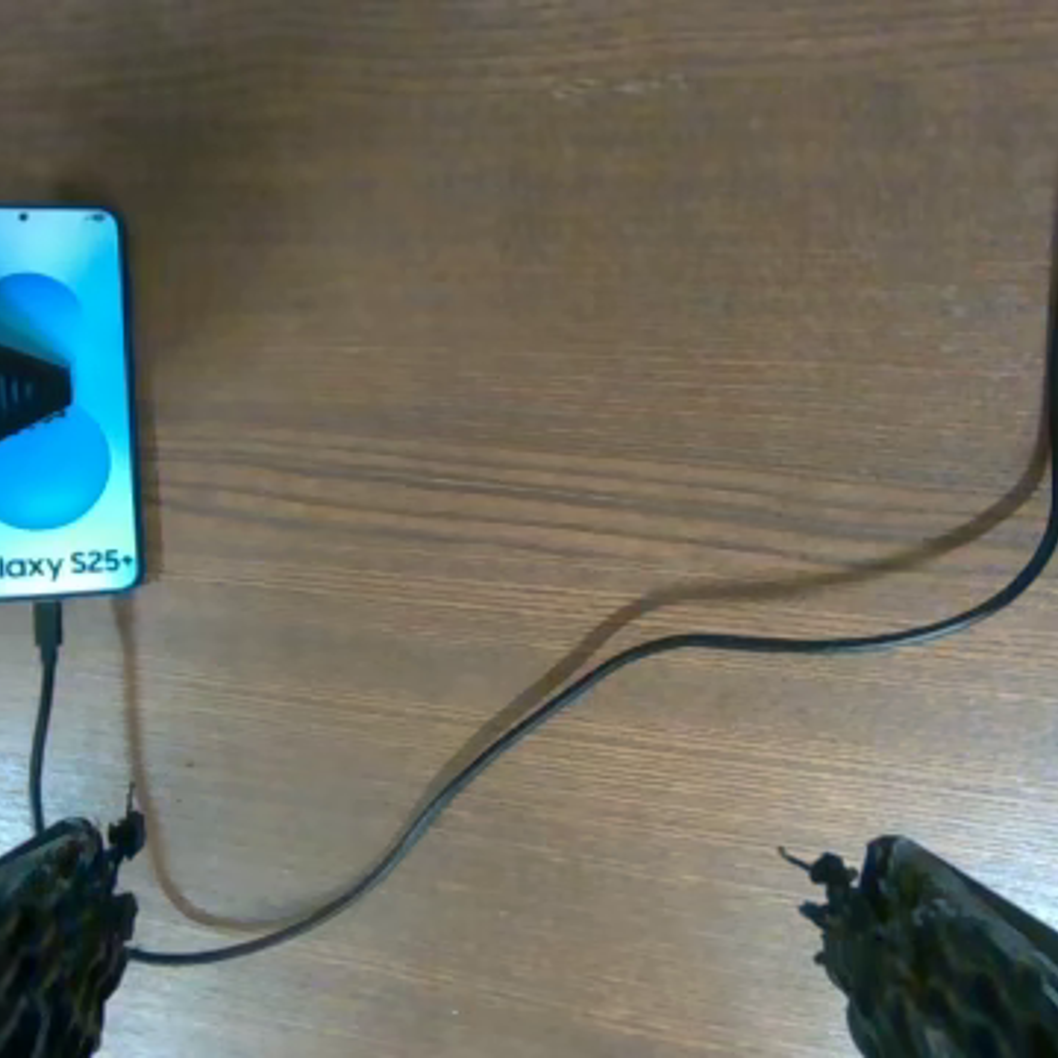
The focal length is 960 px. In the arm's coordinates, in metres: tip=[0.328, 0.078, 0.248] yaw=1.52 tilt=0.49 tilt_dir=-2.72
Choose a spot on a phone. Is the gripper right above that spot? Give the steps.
Phone: pixel (24, 263)
Going straight down, the gripper lands at: (663, 629)
Error right in the picture ~ -0.253 m
Error up in the picture ~ 0.142 m
Picture right, in the arm's axes = (cos(yaw), sin(yaw)) = (cos(1.52), sin(1.52)) = (0.051, 0.999)
Picture up, in the arm's axes = (-sin(yaw), cos(yaw)) = (-0.999, 0.051)
Move = error right * picture right + error up * picture up = -0.253 * (0.051, 0.999) + 0.142 * (-0.999, 0.051) = (-0.155, -0.246) m
Target = tip + move = (0.328, 0.078) + (-0.155, -0.246) = (0.173, -0.168) m
Length of the move = sqrt((-0.155)**2 + (-0.246)**2) = 0.291 m
Lined up (within 0.02 m)? 0.291 >= 0.02, so no
